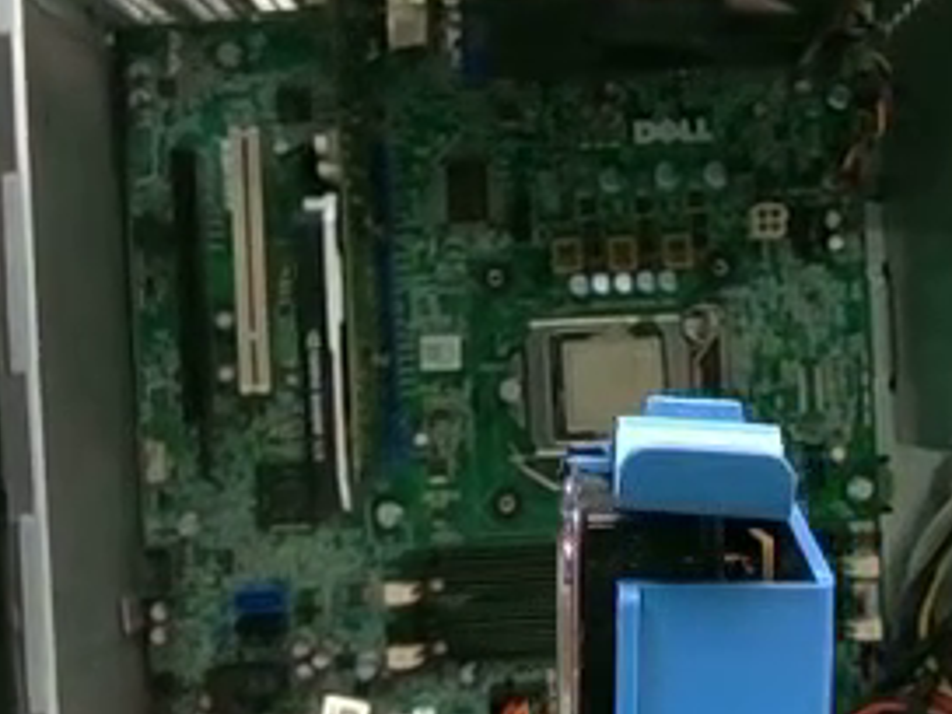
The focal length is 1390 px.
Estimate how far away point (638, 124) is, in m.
0.462
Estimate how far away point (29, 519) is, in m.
0.305
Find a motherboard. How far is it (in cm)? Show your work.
Position in the image: (425, 246)
Edge pixels: (139, 386), (873, 350)
Span in the image = sqrt((873 - 139)^2 + (386 - 350)^2) = 735 px
Real span: about 24.3 cm
Depth = focal length * real span / span in the image = 1390 * 24.3 / 735 = 46.0 cm
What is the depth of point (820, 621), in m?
0.125
